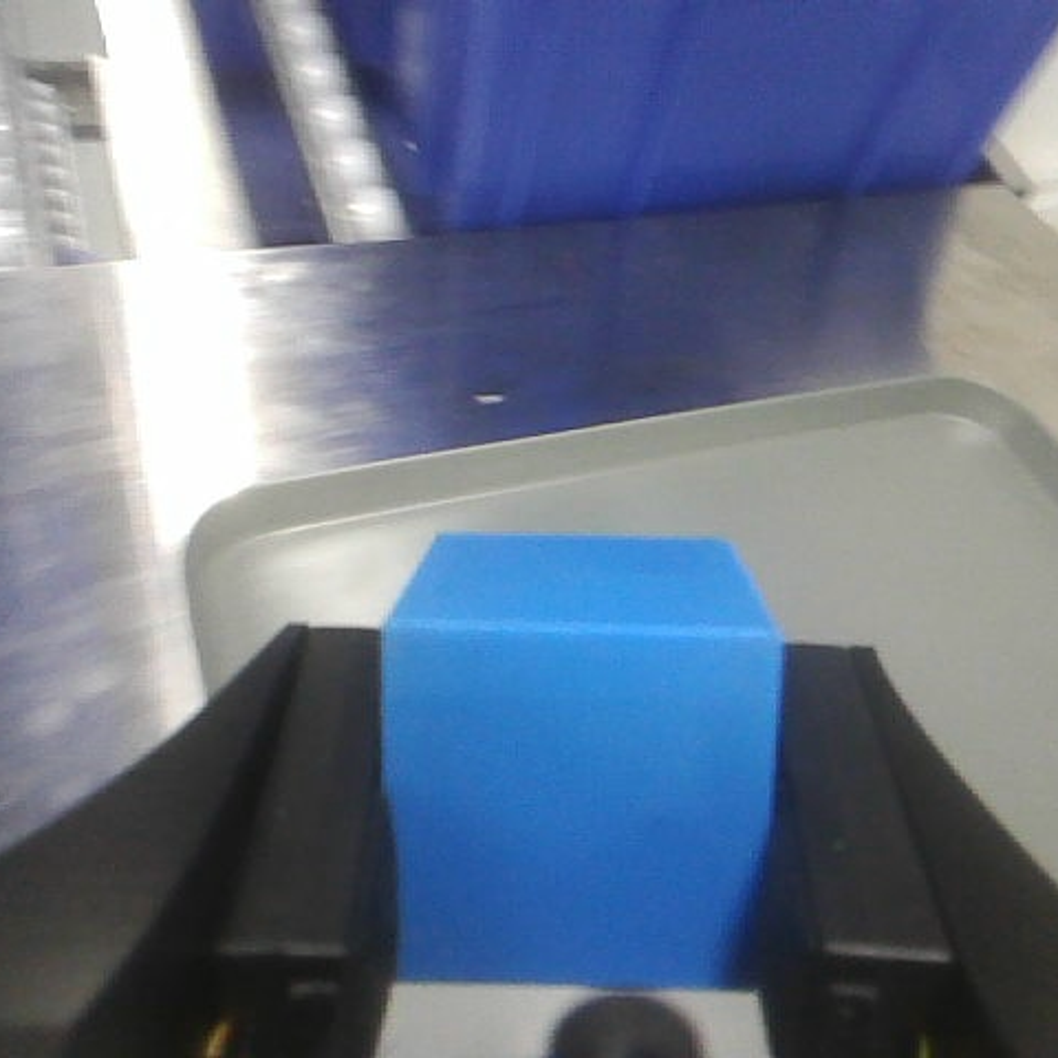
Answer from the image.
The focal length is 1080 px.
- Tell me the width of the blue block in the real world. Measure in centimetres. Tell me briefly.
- Something like 3.4 centimetres.
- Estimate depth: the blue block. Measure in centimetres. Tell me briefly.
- About 9.6 centimetres.
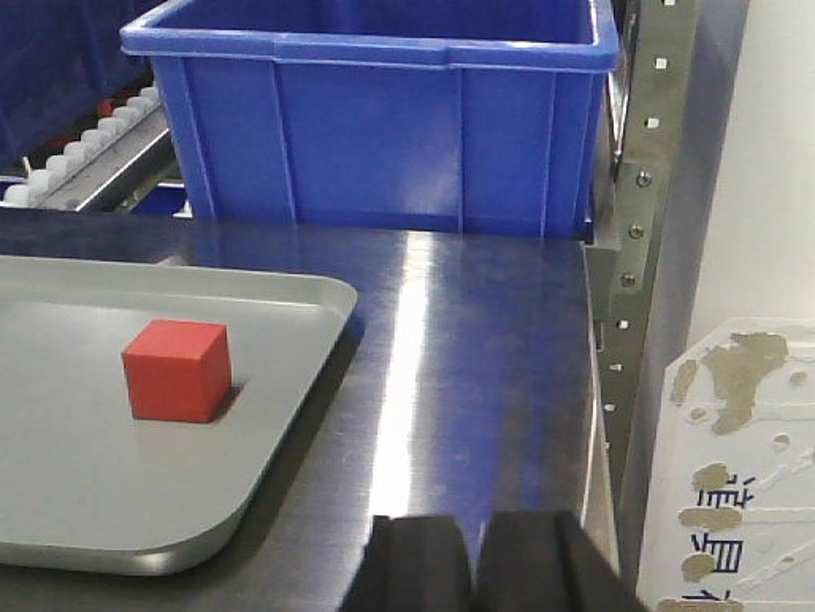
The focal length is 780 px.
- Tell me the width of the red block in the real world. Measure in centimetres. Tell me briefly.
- Something like 4.7 centimetres.
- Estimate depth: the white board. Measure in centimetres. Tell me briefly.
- About 97.1 centimetres.
